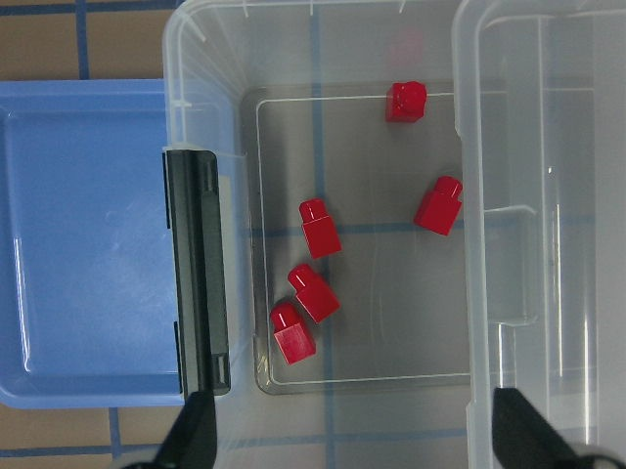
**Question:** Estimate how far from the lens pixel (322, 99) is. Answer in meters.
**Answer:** 0.472

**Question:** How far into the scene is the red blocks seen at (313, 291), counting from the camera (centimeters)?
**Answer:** 45.7

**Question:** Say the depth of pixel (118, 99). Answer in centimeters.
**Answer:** 44.9

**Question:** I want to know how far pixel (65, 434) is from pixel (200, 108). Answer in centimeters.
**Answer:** 40.2

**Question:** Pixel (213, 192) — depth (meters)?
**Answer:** 0.317

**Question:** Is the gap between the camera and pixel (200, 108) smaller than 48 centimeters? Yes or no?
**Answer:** Yes

